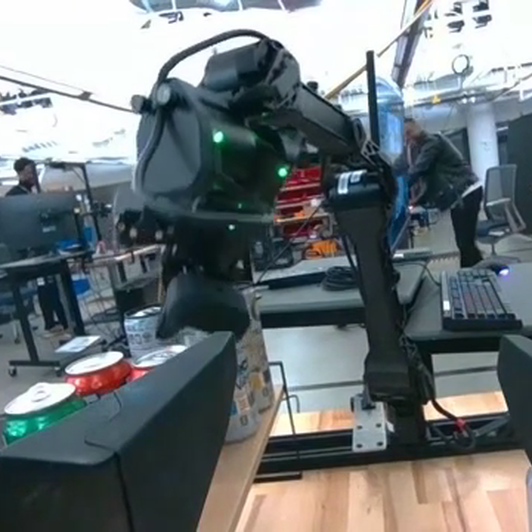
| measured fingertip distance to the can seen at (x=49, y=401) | 37.7 cm. |
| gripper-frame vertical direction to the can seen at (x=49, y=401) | Down. |
